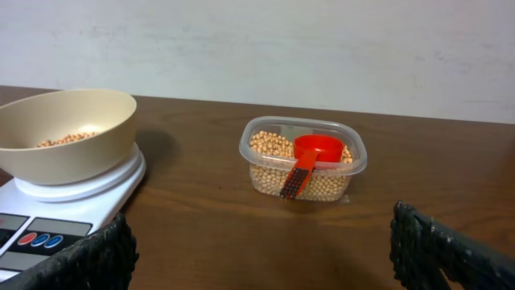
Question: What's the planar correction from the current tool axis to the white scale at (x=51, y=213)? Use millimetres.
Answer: 225 mm left, then 117 mm down

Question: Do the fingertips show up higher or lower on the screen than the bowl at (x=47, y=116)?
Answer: Lower

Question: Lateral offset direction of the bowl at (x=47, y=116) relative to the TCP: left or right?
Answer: Left

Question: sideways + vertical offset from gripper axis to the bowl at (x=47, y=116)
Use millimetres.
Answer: 292 mm left, then 44 mm down

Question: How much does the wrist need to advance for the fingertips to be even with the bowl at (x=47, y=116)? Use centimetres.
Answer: ~27.0 cm

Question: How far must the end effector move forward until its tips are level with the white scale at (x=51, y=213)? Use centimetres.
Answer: ~15.3 cm

